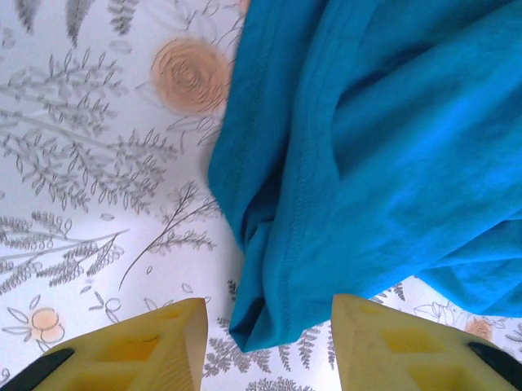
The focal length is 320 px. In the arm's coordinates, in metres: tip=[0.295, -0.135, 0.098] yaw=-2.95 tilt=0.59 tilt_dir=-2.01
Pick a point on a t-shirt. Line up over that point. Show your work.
T-shirt: pixel (382, 146)
Where the gripper would land: (212, 262)
Error right in the image ≈ 0.085 m
Error up in the image ≈ 0.060 m
Image right, in the arm's axes = (cos(yaw), sin(yaw)) = (cos(-2.95), sin(-2.95)) = (-0.982, -0.190)
Image up, in the arm's axes = (-sin(yaw), cos(yaw)) = (0.190, -0.982)
Move = error right · image right + error up · image up = 0.085 · (-0.982, -0.190) + 0.060 · (0.190, -0.982) = (-0.072, -0.075) m
New position = tip + move = (0.295, -0.135) + (-0.072, -0.075) = (0.223, -0.210) m
Distance to move = √((-0.072)² + (-0.075)²) = 0.104 m
Lined up to begin with (within 0.02 m)? 0.104 ≥ 0.02, so no
